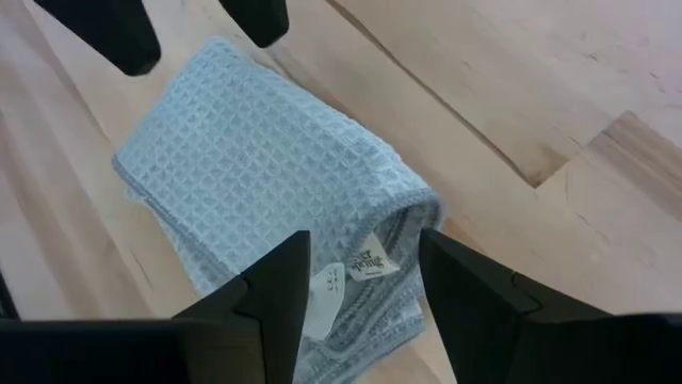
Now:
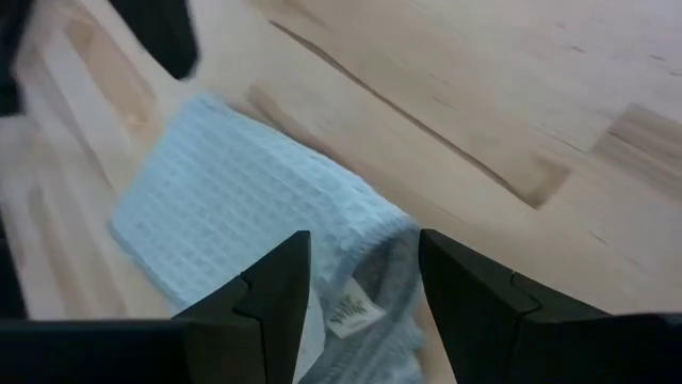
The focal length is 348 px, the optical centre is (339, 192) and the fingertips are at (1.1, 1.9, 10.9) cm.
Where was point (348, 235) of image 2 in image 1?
[379, 194]
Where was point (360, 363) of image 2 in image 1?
[373, 304]
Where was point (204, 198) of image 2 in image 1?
[226, 148]
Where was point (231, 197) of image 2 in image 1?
[257, 150]
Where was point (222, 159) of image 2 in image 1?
[249, 111]
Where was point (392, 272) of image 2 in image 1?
[406, 232]
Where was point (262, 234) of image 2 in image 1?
[289, 187]
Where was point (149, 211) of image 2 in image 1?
[165, 155]
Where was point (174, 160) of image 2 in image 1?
[192, 105]
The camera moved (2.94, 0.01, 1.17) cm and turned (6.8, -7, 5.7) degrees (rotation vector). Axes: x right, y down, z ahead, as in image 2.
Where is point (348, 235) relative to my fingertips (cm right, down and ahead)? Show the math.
Same point in image 1: (379, 194)
Lens distortion: small
With the camera's turn undone = (379, 194) rotated by (-6.8, 7, -5.7) degrees = (425, 230)
Shift in x = 425 - 348 = 77 px
Pixels from centre = 425 - 339 = 86 px
Depth = (focal length · move right - pixels from centre · move ahead) / shift = (348 · 2.94 - 86 · 1.17) / 77 = (1023.12 - 100.62) / 77 = 922.5 / 77 = 12.0 cm
Right of the camera = (x - centre x) · depth / focal length = (348 - 339) · 12.0 / 348 = 0.3 cm
Down from the camera = (y - centre y) · depth / focal length = (235 - 192) · 12.0 / 348 = 1.5 cm
Offset = (right, down, depth) - fingertips = (0.3, 1.5, 12.0) - (1.1, 1.9, 10.9) = (-0.8, -0.4, 1.1) cm
Would closing now pinch that exact spot? maybe
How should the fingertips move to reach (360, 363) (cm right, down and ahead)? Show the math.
Same point in image 1: (373, 304)
Lens distortion: small
With the camera's turn undone = (373, 304) rotated by (-6.8, 7, -5.7) degrees = (433, 348)
Shift in x = 433 - 360 = 73 px
Pixels from centre = 433 - 339 = 94 px
Depth = (focal length · move right - pixels from centre · move ahead) / shift = (348 · 2.94 - 94 · 1.17) / 73 = (1023.12 - 109.98) / 73 = 913.14 / 73 = 12.5 cm
Right of the camera = (x - centre x) · depth / focal length = (360 - 339) · 12.5 / 348 = 0.8 cm
Down from the camera = (y - centre y) · depth / focal length = (363 - 192) · 12.5 / 348 = 6.1 cm
Offset = (right, down, depth) - fingertips = (0.8, 6.1, 12.5) - (1.1, 1.9, 10.9) = (-0.3, 4.2, 1.6) cm
Would closing now pinch that exact spot? no
